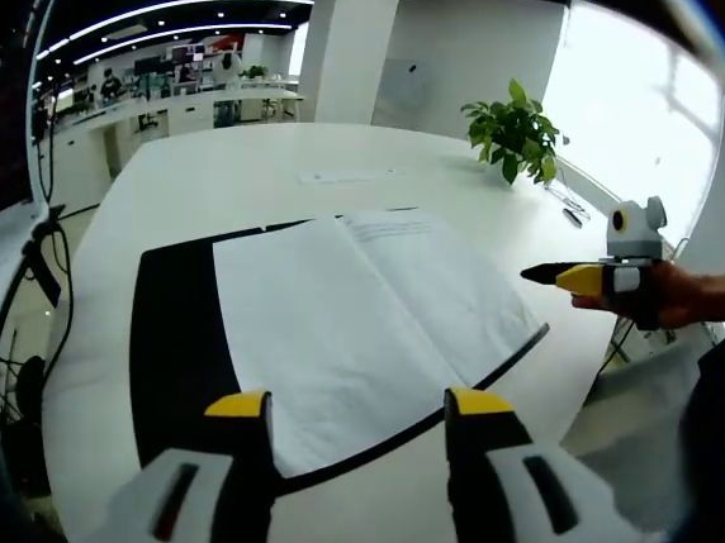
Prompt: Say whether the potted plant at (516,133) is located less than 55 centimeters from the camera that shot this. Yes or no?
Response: no

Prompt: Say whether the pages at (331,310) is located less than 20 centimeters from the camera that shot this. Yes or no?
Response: no

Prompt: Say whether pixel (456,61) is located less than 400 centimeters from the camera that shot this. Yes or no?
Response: yes

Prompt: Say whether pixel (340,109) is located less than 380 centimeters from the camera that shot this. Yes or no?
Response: yes

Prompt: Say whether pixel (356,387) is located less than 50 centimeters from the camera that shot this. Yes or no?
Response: yes

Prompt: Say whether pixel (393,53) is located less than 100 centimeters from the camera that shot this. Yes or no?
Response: no

